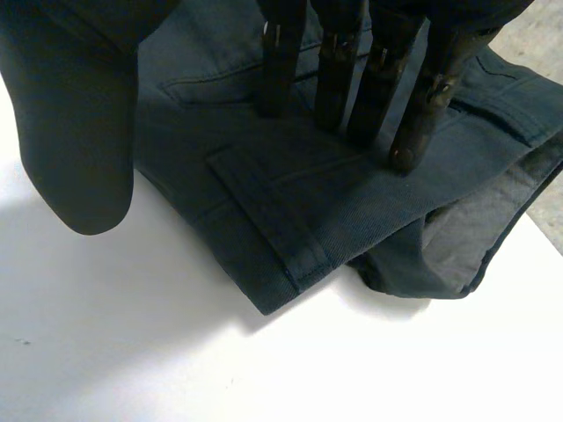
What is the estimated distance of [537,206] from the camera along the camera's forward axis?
1.918 ft

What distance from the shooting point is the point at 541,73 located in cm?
53.9

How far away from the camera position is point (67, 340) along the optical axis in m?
0.166

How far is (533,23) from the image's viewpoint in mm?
531

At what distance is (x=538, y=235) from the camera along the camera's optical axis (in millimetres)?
515

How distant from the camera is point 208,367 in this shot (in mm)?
185

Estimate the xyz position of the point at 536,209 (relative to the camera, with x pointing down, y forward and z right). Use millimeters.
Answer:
(3, 587, 441)

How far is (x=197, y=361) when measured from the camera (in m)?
0.184

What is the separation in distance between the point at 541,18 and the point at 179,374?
2.238ft

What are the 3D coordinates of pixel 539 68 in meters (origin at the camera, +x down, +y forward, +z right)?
(-0.220, 0.538, 0.410)

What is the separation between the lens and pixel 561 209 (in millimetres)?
568

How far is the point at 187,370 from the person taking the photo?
0.592ft

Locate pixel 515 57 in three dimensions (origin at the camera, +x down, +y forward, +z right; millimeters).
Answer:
(-243, 553, 381)
